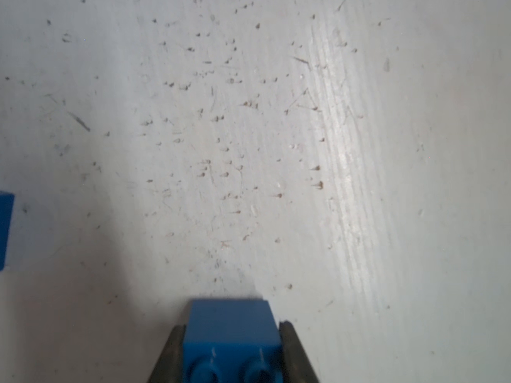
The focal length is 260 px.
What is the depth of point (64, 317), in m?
0.11
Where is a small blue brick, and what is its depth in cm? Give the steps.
Pixel: (232, 351)
Edges: (183, 347), (281, 347)
Size in the image = 281 - 183 = 98 px
Real size ≈ 2.9 cm
Depth = focal length * real size / size in the image = 260 * 2.9 / 98 = 7.7 cm
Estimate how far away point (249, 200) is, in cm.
11.0
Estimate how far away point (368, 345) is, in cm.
11.2
